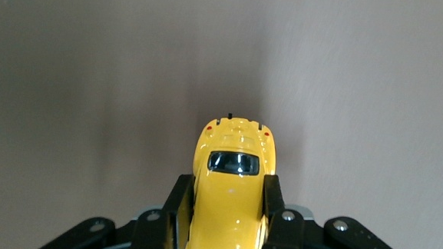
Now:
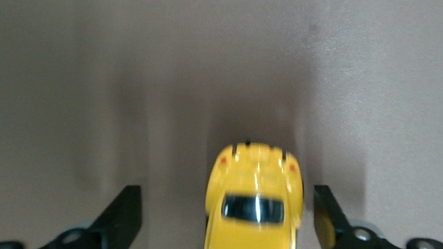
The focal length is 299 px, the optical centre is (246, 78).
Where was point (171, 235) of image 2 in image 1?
[159, 84]
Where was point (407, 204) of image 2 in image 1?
[347, 67]
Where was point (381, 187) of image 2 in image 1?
[328, 53]
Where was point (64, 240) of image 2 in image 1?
on the gripper
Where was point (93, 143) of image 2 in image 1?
[99, 5]
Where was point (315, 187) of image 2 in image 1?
on the gripper
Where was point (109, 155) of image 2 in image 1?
[112, 16]
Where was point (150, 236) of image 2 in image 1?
[141, 84]
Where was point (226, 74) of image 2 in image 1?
out of view
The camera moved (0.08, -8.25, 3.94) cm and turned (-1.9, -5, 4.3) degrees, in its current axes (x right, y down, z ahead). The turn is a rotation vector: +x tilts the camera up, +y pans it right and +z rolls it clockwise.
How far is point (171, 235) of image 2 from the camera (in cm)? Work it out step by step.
Same point in image 1: (159, 84)
Lens distortion: small
With the camera's turn undone = (159, 84) rotated by (1.9, 5, -4.3) degrees = (187, 79)
Disparity in y = 79 - 235 = -156 px
Pixels from centre = 79 - 78 = 1 px
Depth = (focal length × move down - pixels from centre × move ahead) / disparity = (299 × (-8.25) - 1 × 3.94) / (-156) = (-2466.75 - 3.94) / (-156) = -2470.69 / (-156) = 15.8 cm
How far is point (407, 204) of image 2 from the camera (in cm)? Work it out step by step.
Same point in image 1: (347, 67)
Lens distortion: small
With the camera's turn undone = (347, 67) rotated by (1.9, 5, -4.3) degrees = (376, 48)
Disparity in y = 48 - 204 = -156 px
Pixels from centre = 48 - 78 = -30 px
Depth = (focal length × move down - pixels from centre × move ahead) / disparity = (299 × (-8.25) - (-30) × 3.94) / (-156) = (-2466.75 - (-118.2)) / (-156) = -2348.55 / (-156) = 15.1 cm
